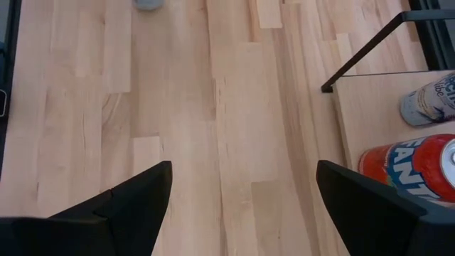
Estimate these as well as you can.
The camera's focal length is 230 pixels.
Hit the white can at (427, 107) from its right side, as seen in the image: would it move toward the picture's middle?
yes
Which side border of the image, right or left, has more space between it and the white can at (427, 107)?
left
